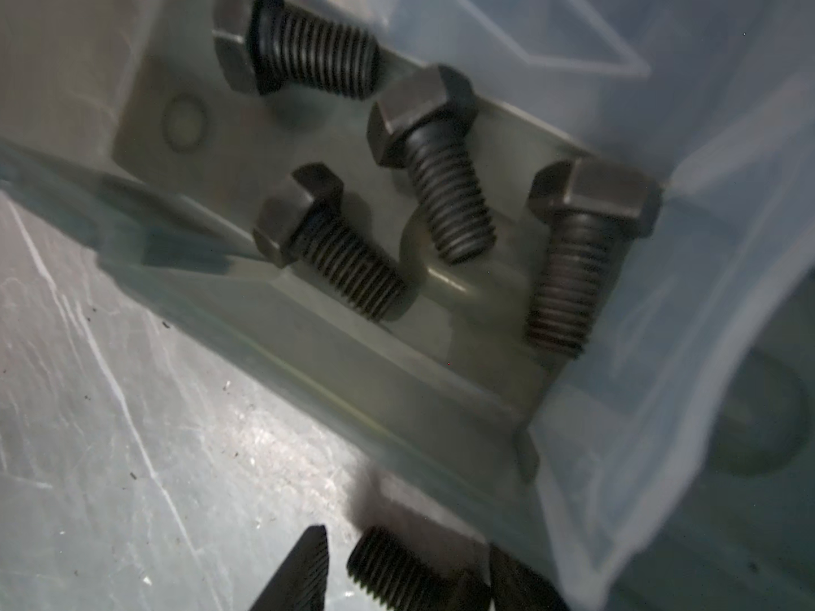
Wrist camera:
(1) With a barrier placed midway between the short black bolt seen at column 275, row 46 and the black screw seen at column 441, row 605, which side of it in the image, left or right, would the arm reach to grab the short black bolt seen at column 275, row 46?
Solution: left
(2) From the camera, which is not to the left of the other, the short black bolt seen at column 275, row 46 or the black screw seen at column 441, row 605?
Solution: the black screw
